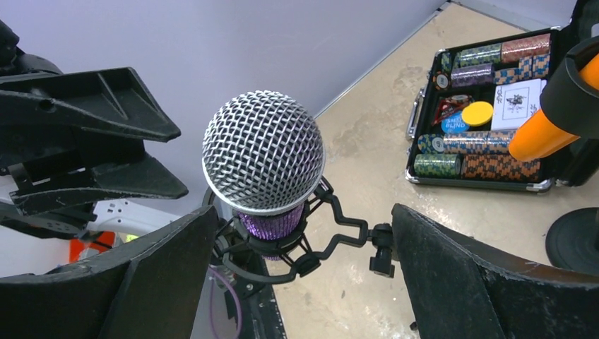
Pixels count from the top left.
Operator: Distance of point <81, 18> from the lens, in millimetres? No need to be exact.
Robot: Approximately 569 millimeters.
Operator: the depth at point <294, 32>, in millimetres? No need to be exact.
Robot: Approximately 713 millimeters.
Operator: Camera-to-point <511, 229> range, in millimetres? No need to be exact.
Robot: Approximately 446 millimeters.
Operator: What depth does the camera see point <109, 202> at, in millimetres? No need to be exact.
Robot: Approximately 535 millimeters.
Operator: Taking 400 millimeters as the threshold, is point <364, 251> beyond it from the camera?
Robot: Yes.
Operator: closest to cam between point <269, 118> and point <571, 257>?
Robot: Point <269, 118>.
